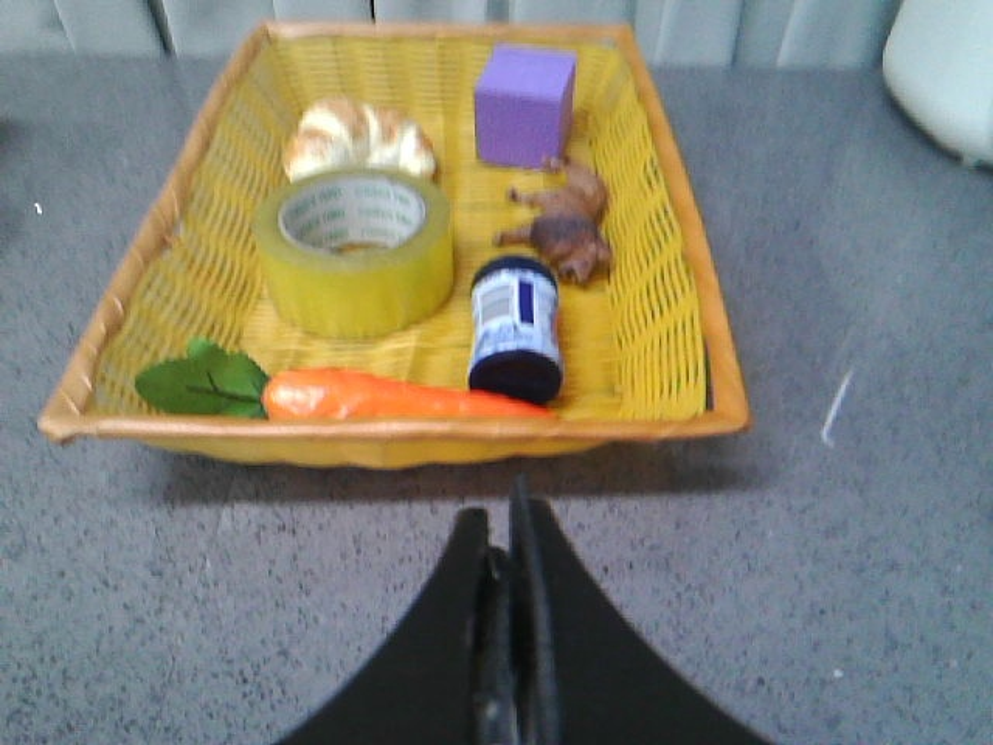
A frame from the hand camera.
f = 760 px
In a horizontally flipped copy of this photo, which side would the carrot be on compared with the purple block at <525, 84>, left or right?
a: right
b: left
a
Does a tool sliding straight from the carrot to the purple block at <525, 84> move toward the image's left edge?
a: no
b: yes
a
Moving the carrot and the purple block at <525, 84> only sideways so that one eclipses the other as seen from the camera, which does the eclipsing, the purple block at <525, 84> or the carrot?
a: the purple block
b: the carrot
b
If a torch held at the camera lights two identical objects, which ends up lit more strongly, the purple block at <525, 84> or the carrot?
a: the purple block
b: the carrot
b
